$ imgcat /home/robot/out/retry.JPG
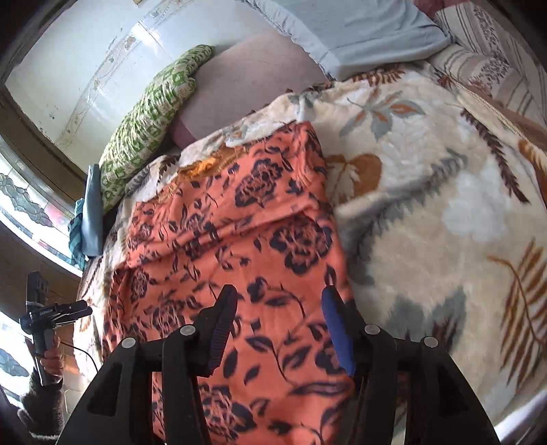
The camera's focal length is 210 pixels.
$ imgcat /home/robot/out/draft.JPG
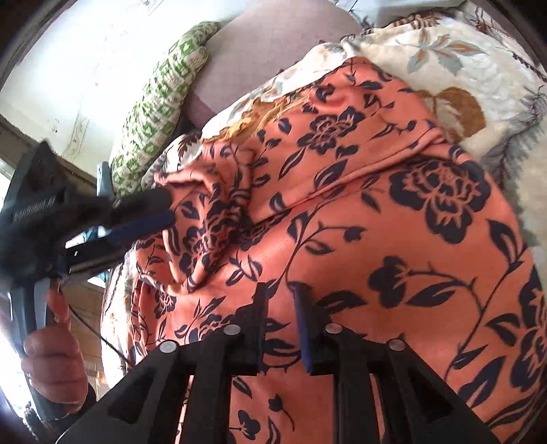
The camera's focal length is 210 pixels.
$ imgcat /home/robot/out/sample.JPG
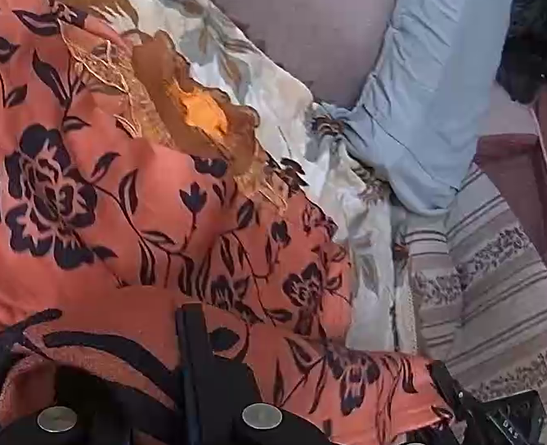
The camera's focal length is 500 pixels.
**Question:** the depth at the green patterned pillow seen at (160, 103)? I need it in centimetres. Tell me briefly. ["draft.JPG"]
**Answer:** Roughly 39.7 centimeters from the viewpoint.

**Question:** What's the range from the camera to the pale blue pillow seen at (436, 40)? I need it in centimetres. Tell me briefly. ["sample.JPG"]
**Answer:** Around 79.8 centimeters.

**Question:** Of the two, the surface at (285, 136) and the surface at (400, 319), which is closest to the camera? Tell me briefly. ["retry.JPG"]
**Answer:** The closer one is the surface at (400, 319).

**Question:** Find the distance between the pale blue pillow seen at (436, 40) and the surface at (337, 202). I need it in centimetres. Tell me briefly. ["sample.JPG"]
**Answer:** I'd say 37.4 centimeters.

